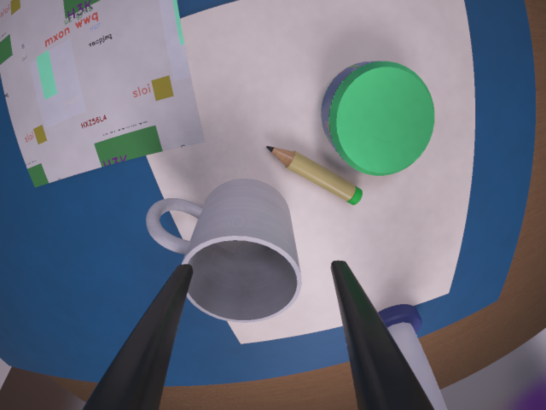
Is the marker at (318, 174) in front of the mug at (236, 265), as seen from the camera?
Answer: Yes.
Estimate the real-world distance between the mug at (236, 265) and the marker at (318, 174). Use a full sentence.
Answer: The mug at (236, 265) and the marker at (318, 174) are 11.0 centimetres apart.
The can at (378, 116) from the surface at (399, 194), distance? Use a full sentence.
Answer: The real-world distance between the can at (378, 116) and the surface at (399, 194) is approximately 9.8 centimetres.
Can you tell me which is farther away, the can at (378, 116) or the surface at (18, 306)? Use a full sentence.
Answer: Of the two, the can at (378, 116) and the surface at (18, 306), the farther is the surface at (18, 306).
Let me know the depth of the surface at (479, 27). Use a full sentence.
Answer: Judging by eye, the surface at (479, 27) is 15.9 centimetres from the camera.
